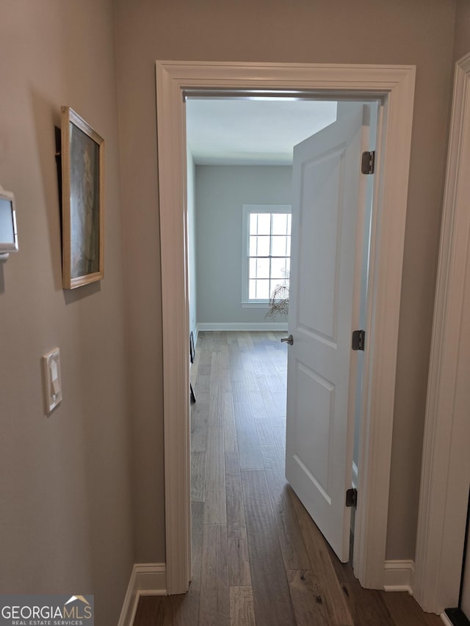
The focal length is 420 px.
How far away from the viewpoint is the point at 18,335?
765 millimetres

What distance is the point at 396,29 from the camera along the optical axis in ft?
5.11

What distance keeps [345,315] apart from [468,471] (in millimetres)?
801

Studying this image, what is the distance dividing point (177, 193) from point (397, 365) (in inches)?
44.8

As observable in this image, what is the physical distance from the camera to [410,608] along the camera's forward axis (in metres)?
1.79

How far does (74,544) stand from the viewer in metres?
1.08

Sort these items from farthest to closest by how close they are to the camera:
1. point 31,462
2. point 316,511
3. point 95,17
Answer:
1. point 316,511
2. point 95,17
3. point 31,462

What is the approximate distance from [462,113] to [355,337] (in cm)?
94

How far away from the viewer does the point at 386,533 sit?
1867 millimetres

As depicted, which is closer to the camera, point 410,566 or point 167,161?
point 167,161

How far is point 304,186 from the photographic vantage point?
7.66 feet

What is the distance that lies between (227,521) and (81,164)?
202cm

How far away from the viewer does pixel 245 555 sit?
2.07 meters

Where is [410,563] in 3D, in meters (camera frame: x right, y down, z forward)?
(0.79, 1.13, 1.89)

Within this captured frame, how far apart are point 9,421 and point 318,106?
383 centimetres

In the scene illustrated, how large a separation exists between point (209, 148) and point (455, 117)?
14.7ft

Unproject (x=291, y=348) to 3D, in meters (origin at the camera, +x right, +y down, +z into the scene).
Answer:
(0.34, 0.22, 2.53)

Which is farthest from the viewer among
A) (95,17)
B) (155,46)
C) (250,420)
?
(250,420)

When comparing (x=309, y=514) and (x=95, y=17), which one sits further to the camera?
(x=309, y=514)

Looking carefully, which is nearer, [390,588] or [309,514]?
[390,588]

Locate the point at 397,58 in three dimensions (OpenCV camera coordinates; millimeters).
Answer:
(608, -952, 1572)

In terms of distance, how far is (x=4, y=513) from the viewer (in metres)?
0.71

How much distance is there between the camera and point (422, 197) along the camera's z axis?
1668 millimetres
